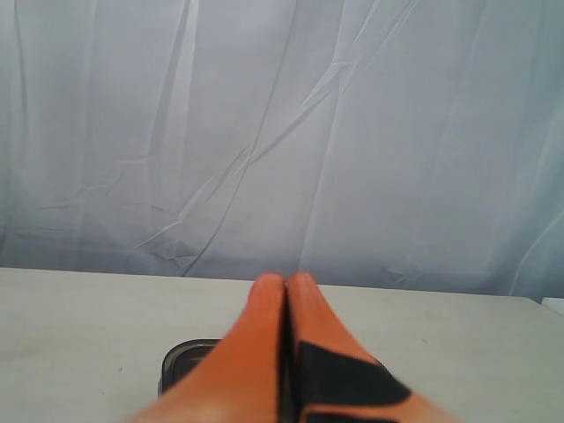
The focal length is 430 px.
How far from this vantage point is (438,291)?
1009mm

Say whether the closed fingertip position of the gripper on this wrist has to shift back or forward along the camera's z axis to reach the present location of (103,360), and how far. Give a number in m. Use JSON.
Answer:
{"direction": "forward", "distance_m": 0.374}

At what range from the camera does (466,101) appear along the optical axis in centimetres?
87.0

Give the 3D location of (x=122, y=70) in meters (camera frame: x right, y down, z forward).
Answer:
(-0.243, -0.185, 0.671)

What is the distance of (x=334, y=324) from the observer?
89mm

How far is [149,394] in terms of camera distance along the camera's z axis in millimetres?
461

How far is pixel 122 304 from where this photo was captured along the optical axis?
0.615 m

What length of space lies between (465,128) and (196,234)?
1.899ft

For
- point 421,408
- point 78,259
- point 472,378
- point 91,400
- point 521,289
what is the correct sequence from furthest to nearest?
point 521,289, point 78,259, point 472,378, point 91,400, point 421,408

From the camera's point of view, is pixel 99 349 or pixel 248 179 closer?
pixel 99 349

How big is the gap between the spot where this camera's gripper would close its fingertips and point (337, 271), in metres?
0.807

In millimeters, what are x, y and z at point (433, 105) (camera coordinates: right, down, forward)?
(297, -168, 852)

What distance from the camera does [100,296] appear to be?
622mm

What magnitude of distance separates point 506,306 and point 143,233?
2.572ft

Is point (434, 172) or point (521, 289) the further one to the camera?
point (521, 289)

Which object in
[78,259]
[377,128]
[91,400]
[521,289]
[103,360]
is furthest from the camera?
[521,289]

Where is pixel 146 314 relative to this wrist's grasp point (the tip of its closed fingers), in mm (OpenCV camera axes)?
(-188, 139, 487)

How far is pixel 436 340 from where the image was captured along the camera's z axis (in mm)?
727

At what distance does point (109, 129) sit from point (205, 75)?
17.5cm

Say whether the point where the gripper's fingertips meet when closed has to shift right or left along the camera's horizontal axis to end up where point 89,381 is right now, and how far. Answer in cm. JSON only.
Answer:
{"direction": "left", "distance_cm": 20.2}

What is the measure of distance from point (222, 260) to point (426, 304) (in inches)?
16.29

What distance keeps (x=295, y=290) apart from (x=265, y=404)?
0.141 feet

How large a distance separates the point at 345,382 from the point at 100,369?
488 millimetres

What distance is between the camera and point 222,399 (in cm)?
6.3

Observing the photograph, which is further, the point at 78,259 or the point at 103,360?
the point at 78,259

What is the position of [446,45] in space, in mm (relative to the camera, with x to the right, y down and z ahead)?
(310, -274, 820)

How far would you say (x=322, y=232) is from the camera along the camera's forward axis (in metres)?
0.867
